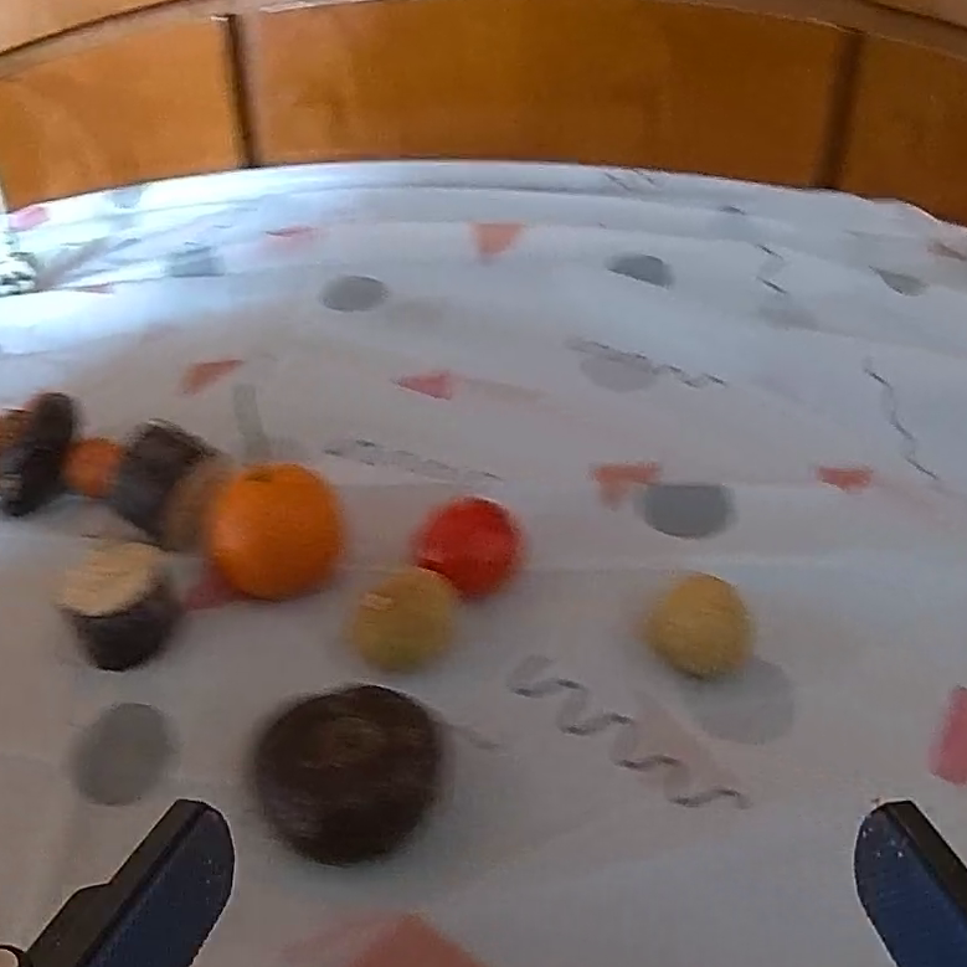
If you packed items into a bag while scanning the picture left to right, would the yellow fruit at pixel (x=699, y=623) go in after the red tomato at pixel (x=472, y=539)? -> Yes.
If x runs from the photo's left edge rightward, is the yellow fruit at pixel (x=699, y=623)'s x minus the red tomato at pixel (x=472, y=539)'s x positive? -> Yes.
